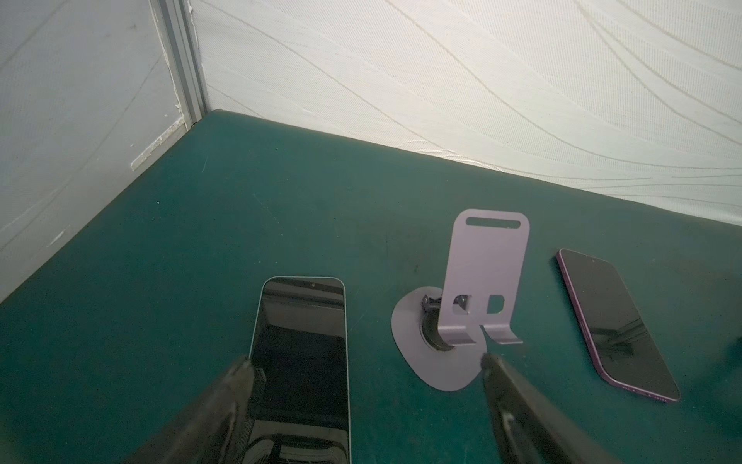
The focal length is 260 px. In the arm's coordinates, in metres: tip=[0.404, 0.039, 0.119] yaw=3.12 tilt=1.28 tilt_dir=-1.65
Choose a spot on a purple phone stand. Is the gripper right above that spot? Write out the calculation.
Purple phone stand: at (477, 289)
Spot straight below the gripper: (333, 435)
Gap right in the image ~ 0.086 m
Gap up in the image ~ 0.065 m
Image right, in the arm's axes = (cos(yaw), sin(yaw)) = (cos(3.12), sin(3.12)) = (-1.000, 0.022)
Image up, in the arm's axes = (-sin(yaw), cos(yaw)) = (-0.022, -1.000)
Move = gap right * image right + gap up * image up = 0.086 * (-1.000, 0.022) + 0.065 * (-0.022, -1.000) = (-0.087, -0.063) m
New position = tip + move = (0.404, 0.039) + (-0.087, -0.063) = (0.317, -0.024) m
Distance to move = sqrt((-0.087)**2 + (-0.063)**2) = 0.107 m
Lined up (within 0.02 m)? 0.107 >= 0.02, so no
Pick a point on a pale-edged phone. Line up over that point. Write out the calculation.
Pale-edged phone: at (300, 353)
Spot straight below the gripper: (333, 435)
Gap right in the image ~ -0.029 m
Gap up in the image ~ 0.047 m
Image right, in the arm's axes = (cos(yaw), sin(yaw)) = (cos(3.12), sin(3.12)) = (-1.000, 0.022)
Image up, in the arm's axes = (-sin(yaw), cos(yaw)) = (-0.022, -1.000)
Move = gap right * image right + gap up * image up = -0.029 * (-1.000, 0.022) + 0.047 * (-0.022, -1.000) = (0.028, -0.048) m
New position = tip + move = (0.404, 0.039) + (0.028, -0.048) = (0.432, -0.009) m
Distance to move = sqrt(0.028**2 + (-0.048)**2) = 0.056 m
Lined up before the move (within 0.02 m)? 0.056 >= 0.02, so no
